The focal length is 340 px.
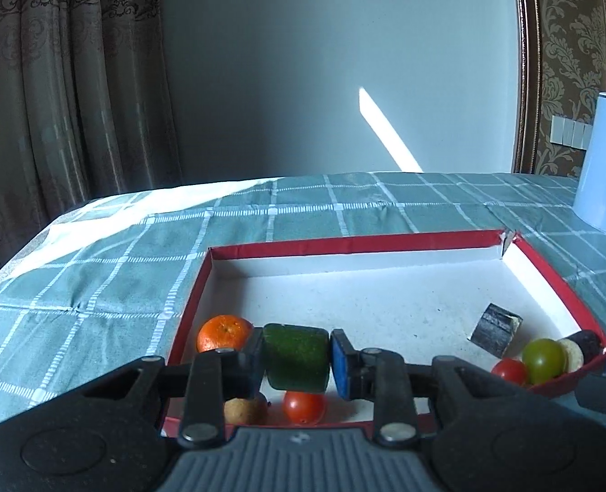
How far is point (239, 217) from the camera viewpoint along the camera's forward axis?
458 mm

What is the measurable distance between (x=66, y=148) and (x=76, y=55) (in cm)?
28.8

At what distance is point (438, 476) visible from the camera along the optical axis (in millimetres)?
45

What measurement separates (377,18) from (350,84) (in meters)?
0.252

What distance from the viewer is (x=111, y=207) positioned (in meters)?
0.543

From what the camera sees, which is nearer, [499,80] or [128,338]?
[128,338]

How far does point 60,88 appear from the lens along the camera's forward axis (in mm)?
626

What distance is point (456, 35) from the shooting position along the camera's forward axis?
0.844 metres

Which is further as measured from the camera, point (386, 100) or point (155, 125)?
point (155, 125)

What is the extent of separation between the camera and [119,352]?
238 millimetres

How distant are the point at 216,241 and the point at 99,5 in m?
0.886

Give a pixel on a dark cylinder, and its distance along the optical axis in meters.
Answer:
(495, 331), 0.209 meters

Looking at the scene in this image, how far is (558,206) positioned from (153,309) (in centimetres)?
64.7

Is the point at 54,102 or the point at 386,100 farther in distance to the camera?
the point at 386,100

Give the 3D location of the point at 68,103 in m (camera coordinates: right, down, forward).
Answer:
(-0.636, -0.393, 0.695)

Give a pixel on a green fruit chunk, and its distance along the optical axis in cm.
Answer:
(295, 363), 13.6 cm

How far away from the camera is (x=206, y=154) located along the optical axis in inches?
48.32

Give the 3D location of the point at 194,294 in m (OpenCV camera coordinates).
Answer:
(-0.086, 0.038, 0.257)

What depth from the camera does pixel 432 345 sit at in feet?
0.778

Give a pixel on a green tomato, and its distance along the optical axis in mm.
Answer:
[543,360], 177 mm

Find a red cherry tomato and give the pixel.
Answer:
[303, 407]

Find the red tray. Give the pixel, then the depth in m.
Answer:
[354,244], 0.322 m

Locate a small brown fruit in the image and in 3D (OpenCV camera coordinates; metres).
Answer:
(244, 410), at (-0.033, 0.091, 0.170)
